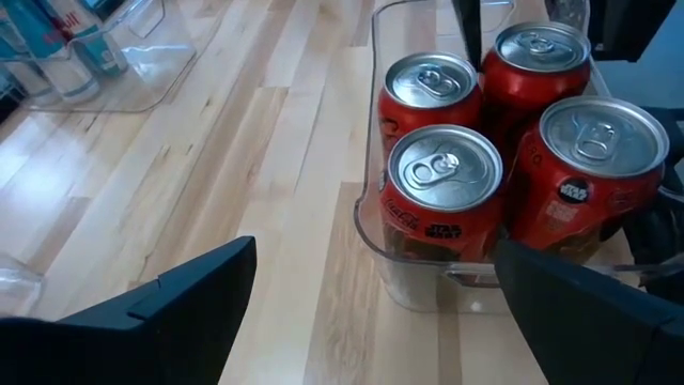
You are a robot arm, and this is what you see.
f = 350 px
farther from camera: the point at (566, 200) or the point at (75, 79)?
Answer:
The point at (75, 79).
What's the distance to the point at (2, 243) from the camera position in centimetres? Roughly is fine.
Answer:
35 cm.
Depth-wise, which is further back, the point at (279, 70) or the point at (554, 72)?
Answer:
The point at (279, 70).
Is the point at (320, 368) more remote from the camera than the point at (31, 243)? True or false?
Answer:
False.
How far would I have to move to get from the point at (554, 72) to the point at (75, 79) in a straight line in centimetres? Roughly is fine.
Answer:
54 cm.
how far is the point at (2, 243) from the point at (566, 200) in real life
Give it in centimetres. Roughly is fine.
Answer:
49 cm.
How far do you reckon the point at (279, 70) is from the point at (31, 243) in centimetres? Roughly is fine.
Answer:
33 cm.
